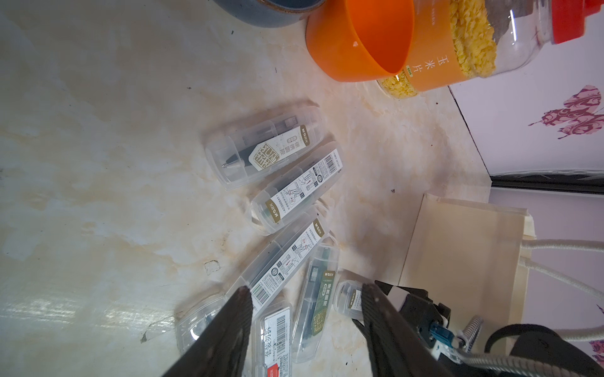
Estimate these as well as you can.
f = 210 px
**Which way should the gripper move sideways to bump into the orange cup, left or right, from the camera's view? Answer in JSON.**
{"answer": "right"}

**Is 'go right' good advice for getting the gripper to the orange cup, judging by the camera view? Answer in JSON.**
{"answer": "yes"}

